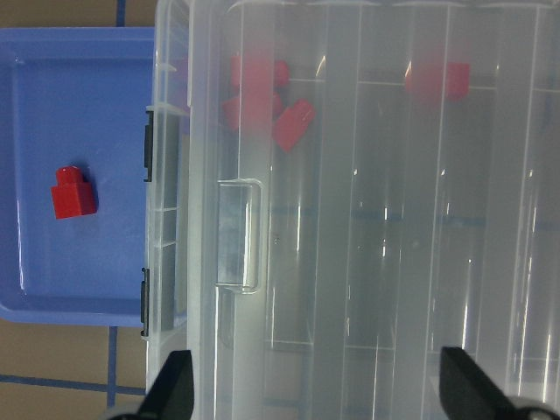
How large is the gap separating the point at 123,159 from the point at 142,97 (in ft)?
0.24

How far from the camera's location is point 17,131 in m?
0.47

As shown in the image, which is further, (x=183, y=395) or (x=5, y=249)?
(x=5, y=249)

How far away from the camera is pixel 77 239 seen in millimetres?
481

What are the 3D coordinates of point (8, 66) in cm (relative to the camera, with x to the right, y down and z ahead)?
(-31.3, -16.6, 46.1)

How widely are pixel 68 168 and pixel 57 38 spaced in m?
0.14

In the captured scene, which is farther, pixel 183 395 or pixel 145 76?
pixel 145 76

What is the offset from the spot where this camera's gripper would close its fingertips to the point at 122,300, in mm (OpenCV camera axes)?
(-203, 48, 321)

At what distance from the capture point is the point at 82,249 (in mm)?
482

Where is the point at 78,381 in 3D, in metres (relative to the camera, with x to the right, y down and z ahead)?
(-0.251, 0.210, 0.498)

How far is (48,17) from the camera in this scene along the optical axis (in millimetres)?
463

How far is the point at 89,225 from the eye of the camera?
1.572 ft

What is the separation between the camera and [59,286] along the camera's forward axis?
48.7cm

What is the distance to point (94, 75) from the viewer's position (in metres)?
0.46

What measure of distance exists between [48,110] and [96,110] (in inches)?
2.27

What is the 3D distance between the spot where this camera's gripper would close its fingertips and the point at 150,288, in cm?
18.2

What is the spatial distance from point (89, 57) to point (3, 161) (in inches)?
6.15

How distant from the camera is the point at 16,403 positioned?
19.88 inches

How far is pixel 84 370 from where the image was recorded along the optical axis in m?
0.50

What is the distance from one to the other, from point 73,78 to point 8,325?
31.1 centimetres

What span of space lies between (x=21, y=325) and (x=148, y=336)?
290 millimetres

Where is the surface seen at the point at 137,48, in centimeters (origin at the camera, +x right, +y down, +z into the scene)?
(-15.8, -17.8, 44.2)

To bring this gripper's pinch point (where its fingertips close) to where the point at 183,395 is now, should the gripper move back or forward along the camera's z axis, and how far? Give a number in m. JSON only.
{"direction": "back", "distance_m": 0.028}

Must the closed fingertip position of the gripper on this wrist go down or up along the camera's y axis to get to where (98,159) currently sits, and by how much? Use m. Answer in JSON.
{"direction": "up", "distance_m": 0.118}

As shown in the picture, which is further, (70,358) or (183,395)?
(70,358)
